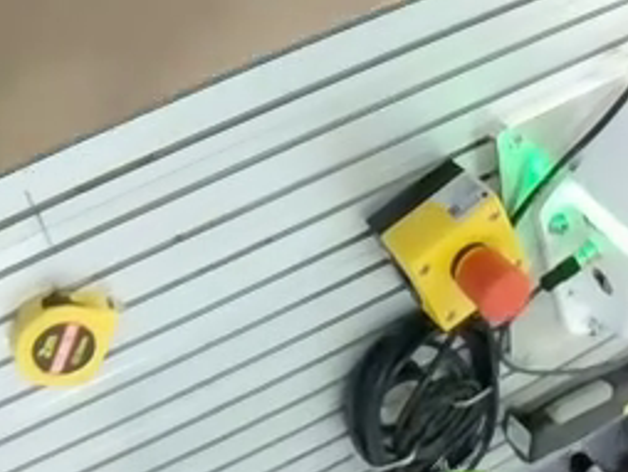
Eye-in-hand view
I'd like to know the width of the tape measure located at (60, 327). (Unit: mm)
about 58 millimetres
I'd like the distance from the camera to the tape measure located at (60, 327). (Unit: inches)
about 20.8 inches
